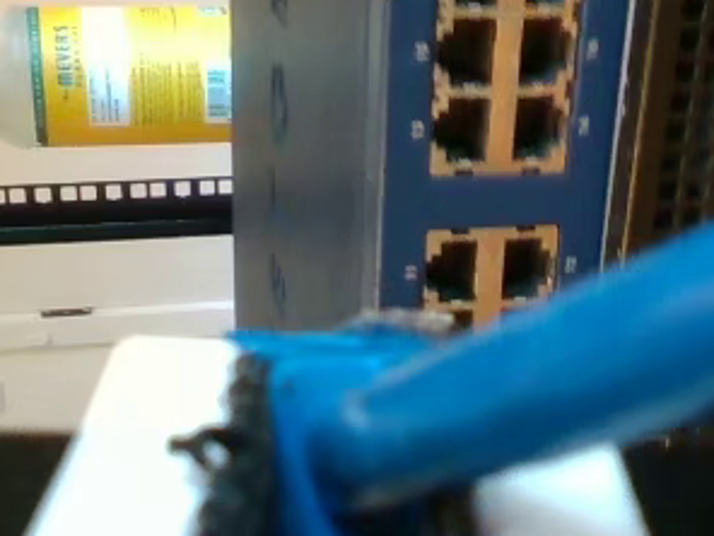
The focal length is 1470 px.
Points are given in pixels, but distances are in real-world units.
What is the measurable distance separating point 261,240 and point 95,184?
676mm

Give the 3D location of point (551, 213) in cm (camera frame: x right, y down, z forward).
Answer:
(3.8, -1.1, 28.8)

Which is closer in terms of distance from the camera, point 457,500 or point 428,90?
point 457,500

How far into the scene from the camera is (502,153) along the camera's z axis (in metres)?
0.280

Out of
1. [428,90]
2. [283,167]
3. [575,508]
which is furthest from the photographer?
[283,167]

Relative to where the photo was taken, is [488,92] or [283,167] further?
[283,167]

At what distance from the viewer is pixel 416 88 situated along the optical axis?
0.270 meters

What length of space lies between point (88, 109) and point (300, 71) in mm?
486

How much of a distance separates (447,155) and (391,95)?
17 mm

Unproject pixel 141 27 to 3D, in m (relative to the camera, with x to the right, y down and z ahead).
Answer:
(-0.117, -0.130, 0.818)

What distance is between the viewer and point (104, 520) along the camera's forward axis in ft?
0.274

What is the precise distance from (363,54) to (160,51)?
54.6 centimetres

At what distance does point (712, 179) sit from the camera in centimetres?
28.2

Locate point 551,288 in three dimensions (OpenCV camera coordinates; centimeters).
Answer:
(3.9, 0.4, 29.5)

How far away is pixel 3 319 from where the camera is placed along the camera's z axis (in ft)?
12.586

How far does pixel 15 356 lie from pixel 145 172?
2881 millimetres

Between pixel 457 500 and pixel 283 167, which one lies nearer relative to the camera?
pixel 457 500

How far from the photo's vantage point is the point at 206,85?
818mm

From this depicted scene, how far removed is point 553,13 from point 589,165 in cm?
3.1

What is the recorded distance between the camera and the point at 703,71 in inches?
10.76

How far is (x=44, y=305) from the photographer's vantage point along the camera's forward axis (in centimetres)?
386.6

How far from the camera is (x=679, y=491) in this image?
0.088 metres

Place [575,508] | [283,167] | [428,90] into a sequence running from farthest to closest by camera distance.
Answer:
[283,167], [428,90], [575,508]
